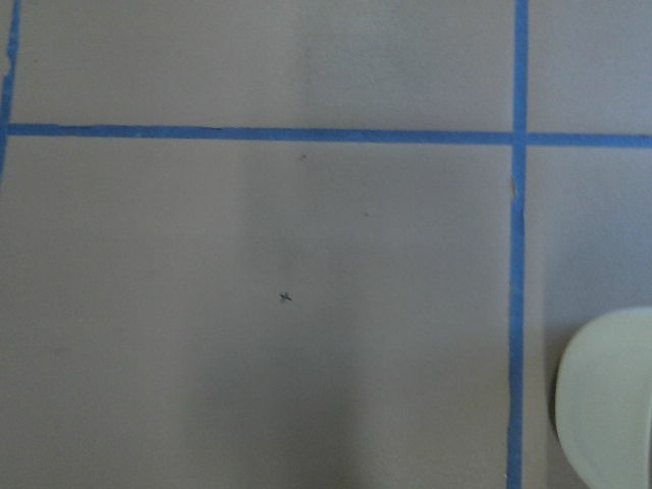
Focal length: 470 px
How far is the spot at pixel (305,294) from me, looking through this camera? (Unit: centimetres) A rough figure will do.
35

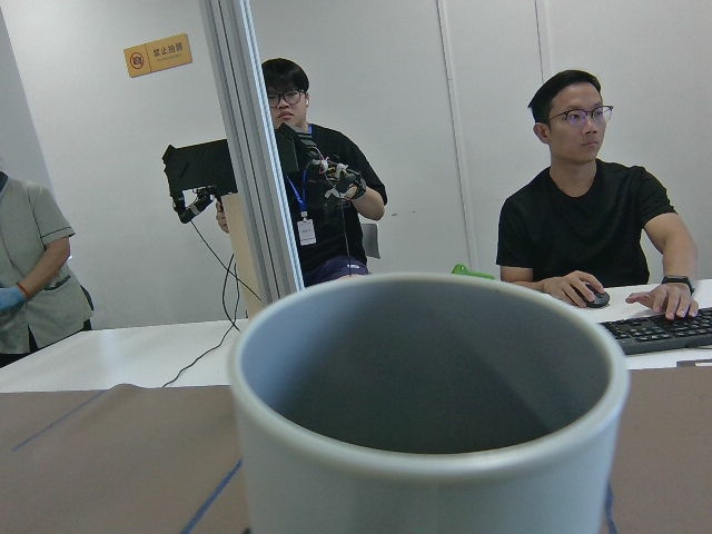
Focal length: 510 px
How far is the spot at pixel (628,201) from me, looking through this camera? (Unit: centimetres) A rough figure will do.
143

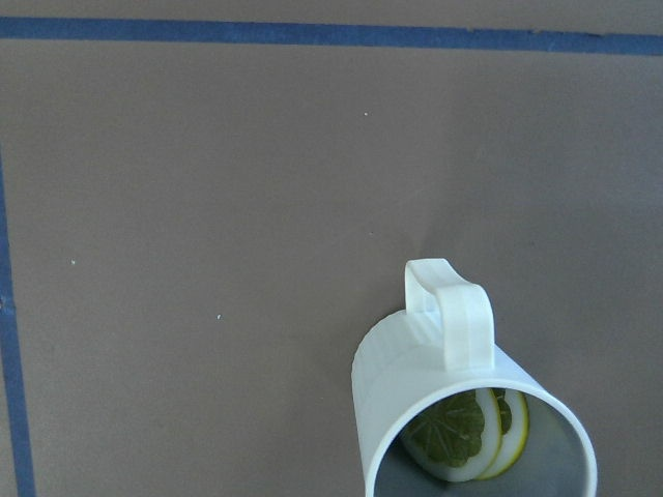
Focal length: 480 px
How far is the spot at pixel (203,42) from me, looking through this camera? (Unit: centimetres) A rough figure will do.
23

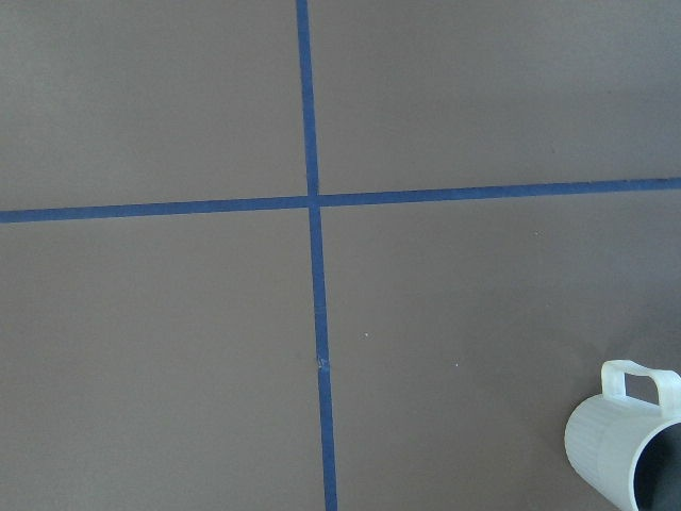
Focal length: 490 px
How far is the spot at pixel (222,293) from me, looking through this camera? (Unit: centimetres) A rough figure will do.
41

